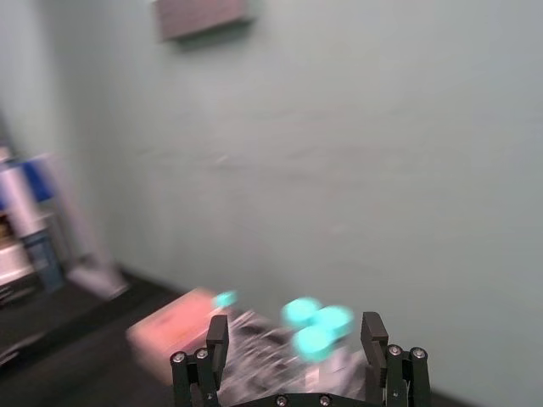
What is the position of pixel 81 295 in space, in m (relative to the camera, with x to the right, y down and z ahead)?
(-0.361, 0.175, 0.633)

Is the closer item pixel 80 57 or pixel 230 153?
pixel 230 153

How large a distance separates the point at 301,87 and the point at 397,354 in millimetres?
611

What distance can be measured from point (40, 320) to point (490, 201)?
77.9 centimetres

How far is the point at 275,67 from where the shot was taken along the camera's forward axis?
0.68 meters

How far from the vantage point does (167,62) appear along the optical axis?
0.86 m

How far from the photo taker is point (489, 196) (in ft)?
1.75

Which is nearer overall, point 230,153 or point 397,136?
point 397,136

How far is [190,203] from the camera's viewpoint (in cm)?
97.4

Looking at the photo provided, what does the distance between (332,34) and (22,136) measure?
1.57m

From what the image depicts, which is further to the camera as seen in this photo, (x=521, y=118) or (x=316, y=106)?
(x=316, y=106)

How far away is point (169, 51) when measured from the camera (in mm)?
841

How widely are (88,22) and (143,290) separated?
2.816 ft

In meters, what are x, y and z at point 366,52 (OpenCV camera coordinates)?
(0.165, -0.264, 0.575)

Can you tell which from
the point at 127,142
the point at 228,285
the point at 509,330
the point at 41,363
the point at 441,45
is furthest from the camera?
the point at 127,142

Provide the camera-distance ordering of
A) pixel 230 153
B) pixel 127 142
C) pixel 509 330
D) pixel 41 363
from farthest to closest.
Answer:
1. pixel 127 142
2. pixel 230 153
3. pixel 509 330
4. pixel 41 363

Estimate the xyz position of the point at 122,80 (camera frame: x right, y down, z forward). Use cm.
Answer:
(-44.1, -36.7, 98.6)

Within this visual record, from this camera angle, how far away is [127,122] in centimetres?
103.5

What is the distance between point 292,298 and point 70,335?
1.629 feet

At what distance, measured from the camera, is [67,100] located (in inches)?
47.47

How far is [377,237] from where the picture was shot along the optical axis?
0.67 meters

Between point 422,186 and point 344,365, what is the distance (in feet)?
1.22

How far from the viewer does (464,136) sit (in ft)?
1.74
